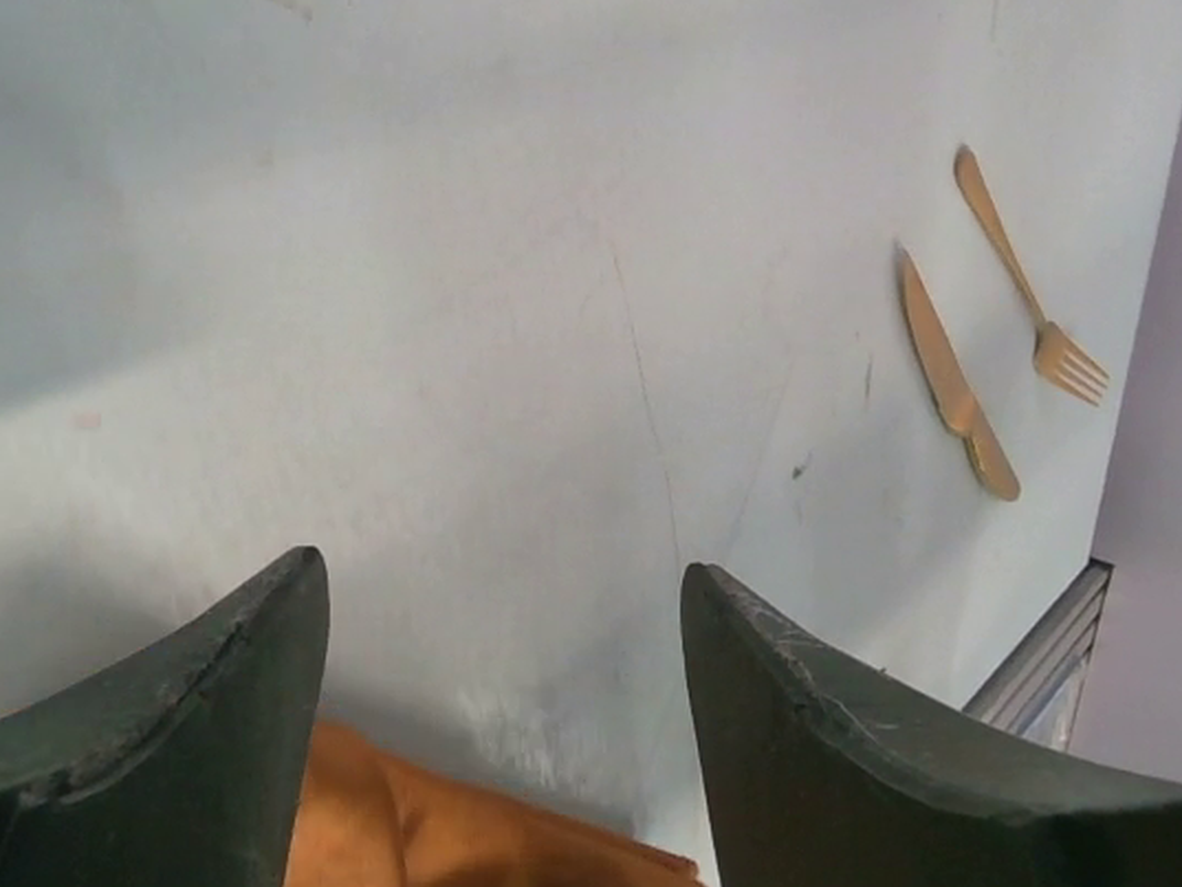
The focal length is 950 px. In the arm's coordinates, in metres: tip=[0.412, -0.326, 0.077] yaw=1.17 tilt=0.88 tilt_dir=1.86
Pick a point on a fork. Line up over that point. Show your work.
Fork: at (1073, 373)
Where the gripper would land: (295, 474)
Gap right in the image ~ 0.441 m
Gap up in the image ~ -0.061 m (measured parallel to the ground, though from here the point appears above the landing spot)
Image right, in the arm's axes = (cos(yaw), sin(yaw)) = (cos(1.17), sin(1.17)) = (0.390, 0.921)
Image up, in the arm's axes = (-sin(yaw), cos(yaw)) = (-0.921, 0.390)
Move = gap right * image right + gap up * image up = 0.441 * (0.390, 0.921) + (-0.061) * (-0.921, 0.390) = (0.228, 0.382) m
Target = tip + move = (0.412, -0.326) + (0.228, 0.382) = (0.640, 0.056) m
Length of the move = sqrt(0.228**2 + 0.382**2) = 0.445 m
Lined up before moving (within 0.02 m)? 0.445 >= 0.02, so no
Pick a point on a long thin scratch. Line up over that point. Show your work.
Long thin scratch: at (613, 243)
Where the gripper would land: (295, 474)
Gap right in the image ~ 0.092 m
Gap up in the image ~ 0.038 m
Image right, in the arm's axes = (cos(yaw), sin(yaw)) = (cos(1.17), sin(1.17)) = (0.390, 0.921)
Image up, in the arm's axes = (-sin(yaw), cos(yaw)) = (-0.921, 0.390)
Move = gap right * image right + gap up * image up = 0.092 * (0.390, 0.921) + 0.038 * (-0.921, 0.390) = (0.001, 0.100) m
Target = tip + move = (0.412, -0.326) + (0.001, 0.100) = (0.413, -0.226) m
Length of the move = sqrt(0.001**2 + 0.100**2) = 0.100 m
Lined up before moving (within 0.02 m)? 0.100 >= 0.02, so no
